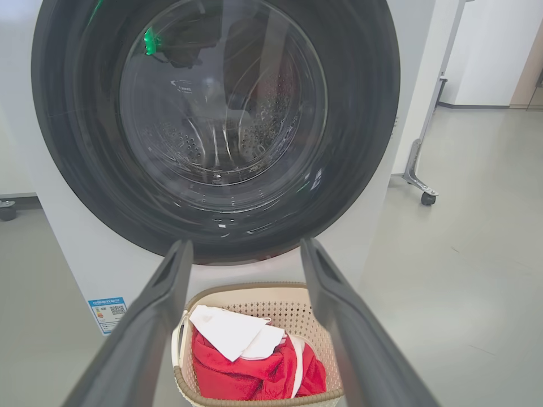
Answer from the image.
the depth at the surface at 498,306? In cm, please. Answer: The camera sees the surface at 498,306 at a depth of 71.6 centimeters.
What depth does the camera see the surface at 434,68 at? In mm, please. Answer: The surface at 434,68 sits 1023 millimeters from the camera.
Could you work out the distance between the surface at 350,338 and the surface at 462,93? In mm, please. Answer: The surface at 350,338 and the surface at 462,93 sit about 3630 millimeters from each other.
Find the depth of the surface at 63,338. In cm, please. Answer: The surface at 63,338 appears at a camera distance of 55.3 centimeters.
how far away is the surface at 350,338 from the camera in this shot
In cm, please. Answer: The depth of the surface at 350,338 is 6.9 centimeters.
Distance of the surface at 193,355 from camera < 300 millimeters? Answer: no
